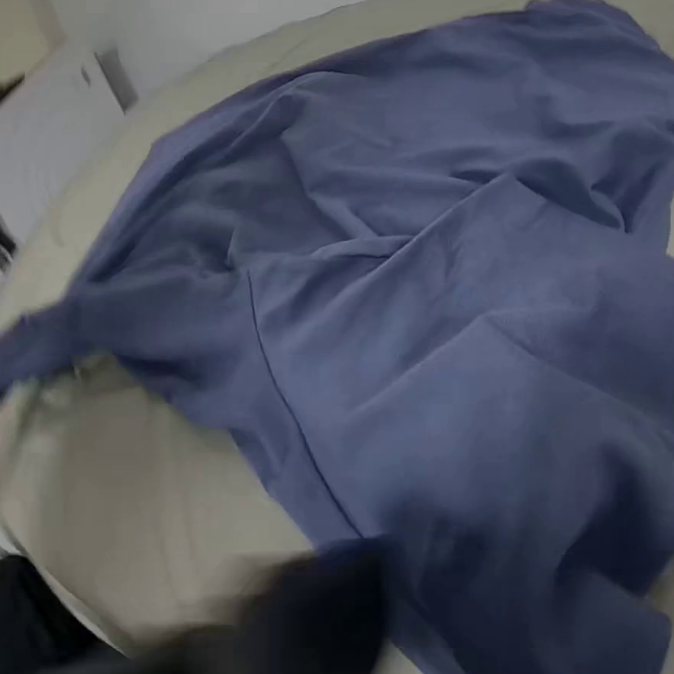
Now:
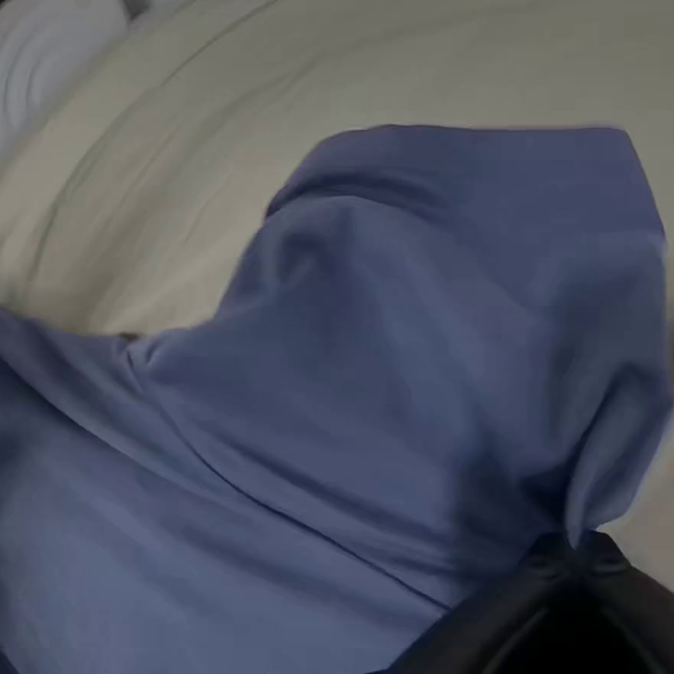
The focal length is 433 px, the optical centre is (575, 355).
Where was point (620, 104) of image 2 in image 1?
hidden
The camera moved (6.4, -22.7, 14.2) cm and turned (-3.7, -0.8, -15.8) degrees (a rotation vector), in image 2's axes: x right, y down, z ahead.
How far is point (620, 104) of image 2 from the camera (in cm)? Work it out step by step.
Same point in image 1: hidden, so can't triangulate
Estimated depth ≈ 19.4 cm
